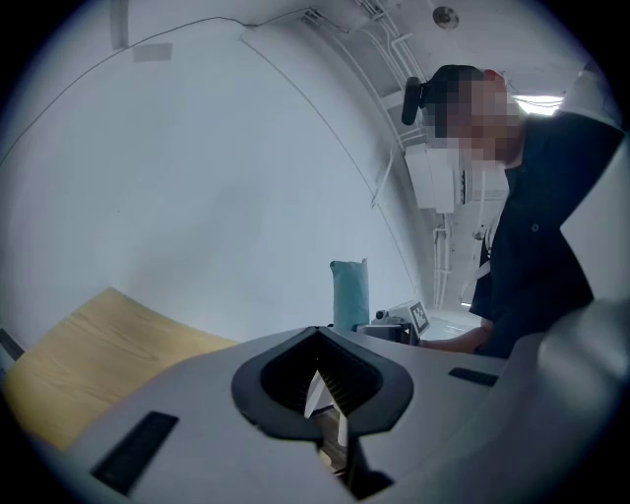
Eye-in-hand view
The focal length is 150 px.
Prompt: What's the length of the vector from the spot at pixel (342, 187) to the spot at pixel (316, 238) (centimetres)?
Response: 42.3

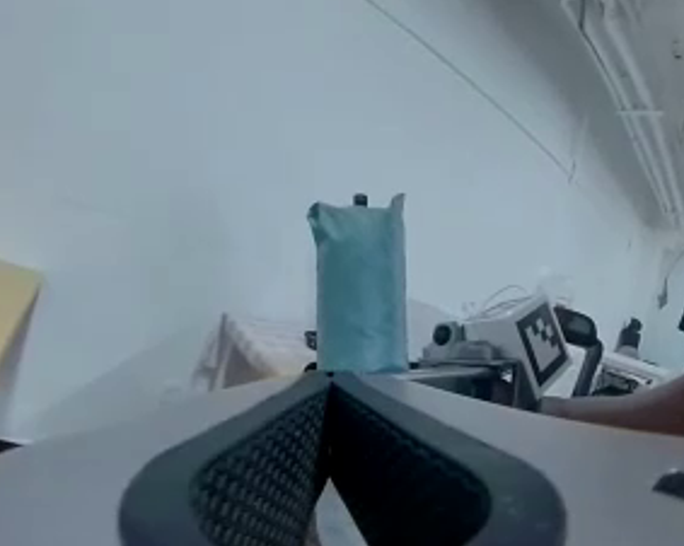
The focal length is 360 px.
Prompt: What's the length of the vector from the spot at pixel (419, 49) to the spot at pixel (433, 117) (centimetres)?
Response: 32.8

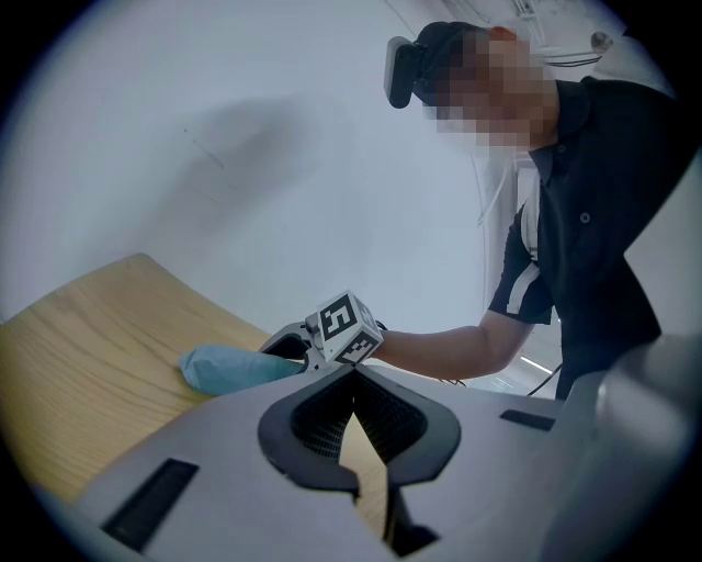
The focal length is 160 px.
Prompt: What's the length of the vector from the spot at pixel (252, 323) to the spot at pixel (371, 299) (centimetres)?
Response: 41.7

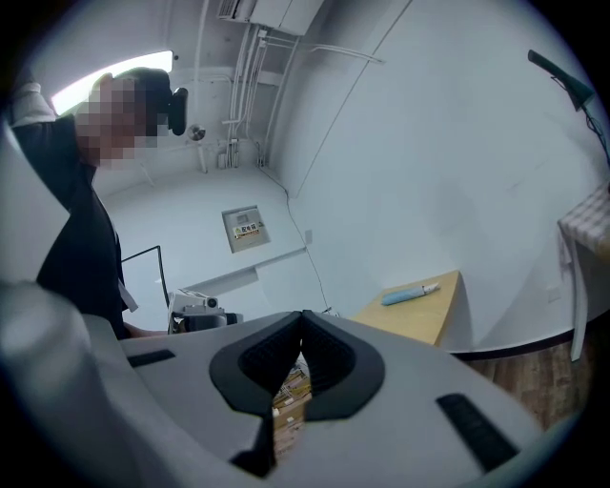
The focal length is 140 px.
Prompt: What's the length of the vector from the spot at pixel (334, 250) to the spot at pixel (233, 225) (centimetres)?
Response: 117.8

